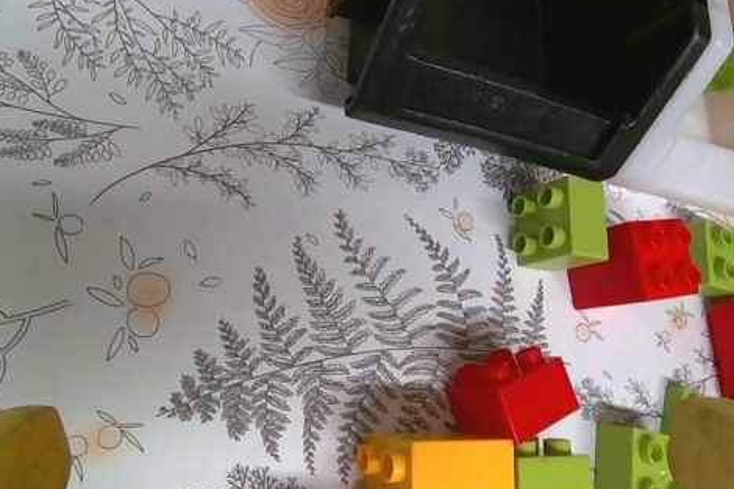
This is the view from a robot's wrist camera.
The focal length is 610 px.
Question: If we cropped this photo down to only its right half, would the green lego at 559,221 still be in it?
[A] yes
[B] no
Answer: A

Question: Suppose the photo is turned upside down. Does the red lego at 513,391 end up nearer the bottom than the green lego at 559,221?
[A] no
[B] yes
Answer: A

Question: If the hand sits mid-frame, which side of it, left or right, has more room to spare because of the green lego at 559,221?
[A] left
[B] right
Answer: A

